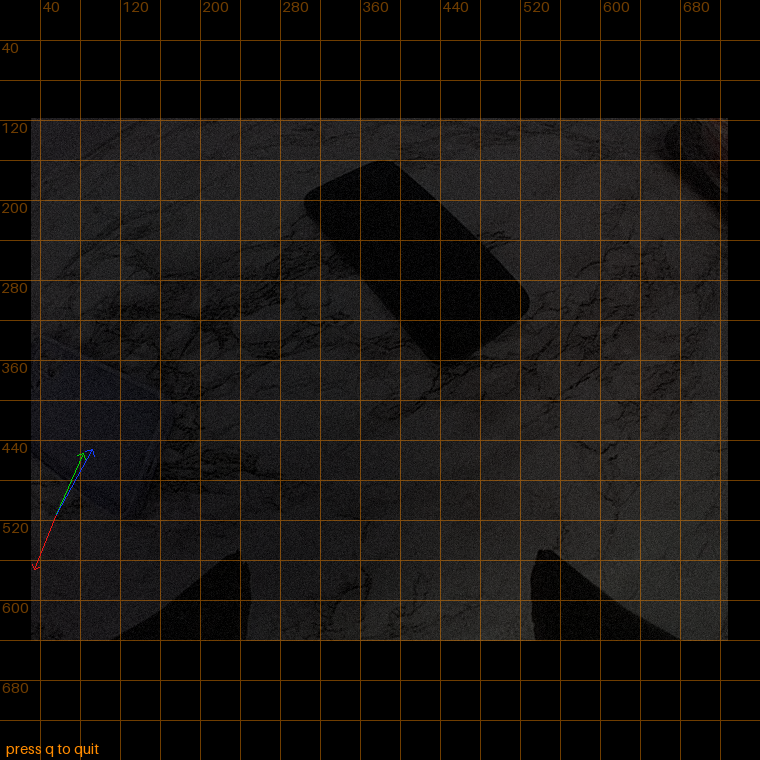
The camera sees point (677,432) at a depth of 181 millimeters.
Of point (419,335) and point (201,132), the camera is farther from point (201,132).
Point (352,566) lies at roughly 158 millimeters from the camera.
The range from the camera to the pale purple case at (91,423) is 171 millimeters.
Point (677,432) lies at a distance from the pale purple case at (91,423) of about 361 millimeters.
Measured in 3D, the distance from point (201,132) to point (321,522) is 343 millimeters.
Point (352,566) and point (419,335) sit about 119 millimeters from each other.
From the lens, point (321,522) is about 164 millimeters away.
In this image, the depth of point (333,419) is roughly 179 millimeters.
